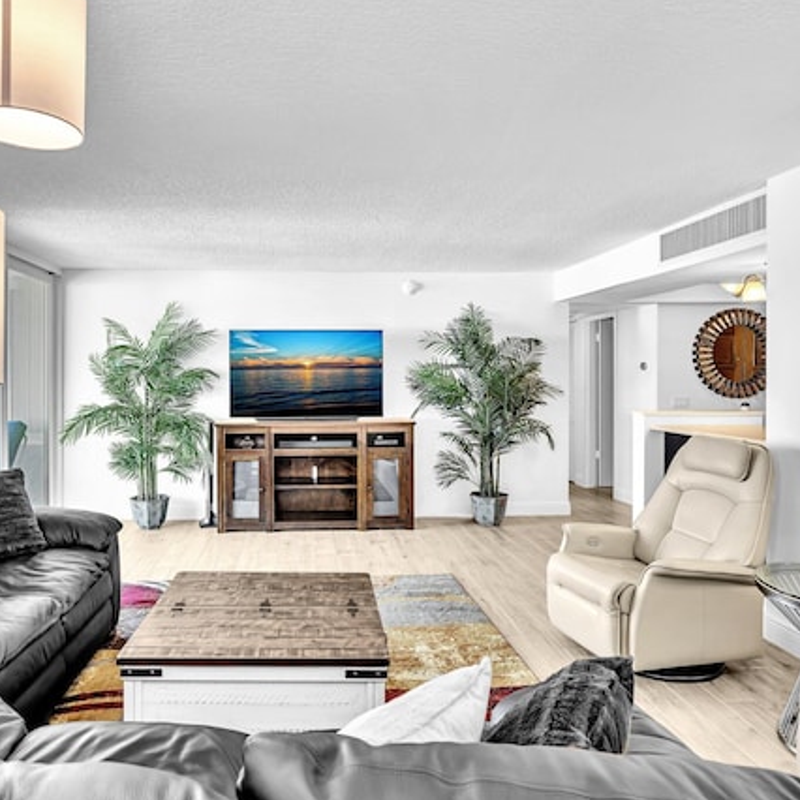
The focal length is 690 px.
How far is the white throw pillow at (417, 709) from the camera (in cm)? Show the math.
Opposite edges: (337, 733), (491, 672)
Real size ≈ 26.2 cm
Size in the image = √((491 − 337)² + (733 − 672)²) = 166 px
Distance = focal length × real size ÷ size in the image = 690 × 26.2 ÷ 166 = 108.9 cm
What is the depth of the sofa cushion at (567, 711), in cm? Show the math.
Opposite edges: (493, 708), (632, 719)
Real size ≈ 23.4 cm
Size in the image = √((632 − 493)² + (719 − 708)²) = 139 px
Distance = focal length × real size ÷ size in the image = 690 × 23.4 ÷ 139 = 116.2 cm
